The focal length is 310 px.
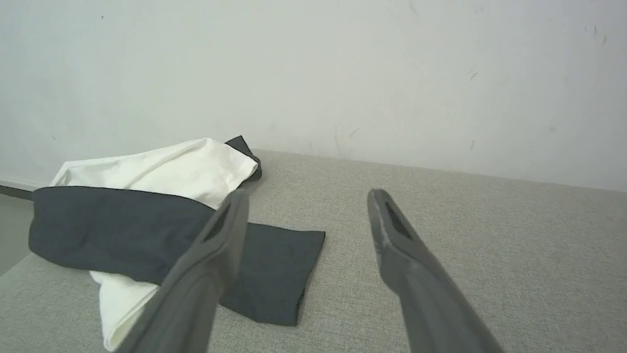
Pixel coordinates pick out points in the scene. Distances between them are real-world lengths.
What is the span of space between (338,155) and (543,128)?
14.95 inches

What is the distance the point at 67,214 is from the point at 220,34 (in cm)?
41.3

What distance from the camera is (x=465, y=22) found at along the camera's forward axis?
468 millimetres

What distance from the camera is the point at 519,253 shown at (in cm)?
29.3

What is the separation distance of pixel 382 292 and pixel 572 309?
150 millimetres

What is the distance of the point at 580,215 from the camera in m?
0.35

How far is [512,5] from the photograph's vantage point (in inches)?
17.27

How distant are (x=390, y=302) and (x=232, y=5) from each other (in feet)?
1.82

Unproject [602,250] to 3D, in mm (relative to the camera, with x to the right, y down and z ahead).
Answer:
(285, 74, 295)

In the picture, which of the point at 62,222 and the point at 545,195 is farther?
the point at 545,195

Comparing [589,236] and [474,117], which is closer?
[589,236]

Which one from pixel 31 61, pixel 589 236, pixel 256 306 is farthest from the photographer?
pixel 31 61

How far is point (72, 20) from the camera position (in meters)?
0.65

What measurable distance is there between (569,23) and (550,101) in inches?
4.93

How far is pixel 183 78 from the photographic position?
2.158 feet

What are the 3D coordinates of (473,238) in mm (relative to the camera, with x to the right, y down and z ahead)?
(160, 63, 312)

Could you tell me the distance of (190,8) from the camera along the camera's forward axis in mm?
570

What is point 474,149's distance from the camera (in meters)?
0.57

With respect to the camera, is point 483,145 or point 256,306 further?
point 483,145

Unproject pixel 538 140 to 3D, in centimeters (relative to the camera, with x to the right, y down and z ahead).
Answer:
(40.2, -6.4, 53.6)

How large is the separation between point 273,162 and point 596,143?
0.56 meters

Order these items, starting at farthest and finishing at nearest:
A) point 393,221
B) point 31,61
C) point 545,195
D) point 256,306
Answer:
point 31,61 → point 545,195 → point 256,306 → point 393,221

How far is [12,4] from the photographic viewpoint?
660 mm
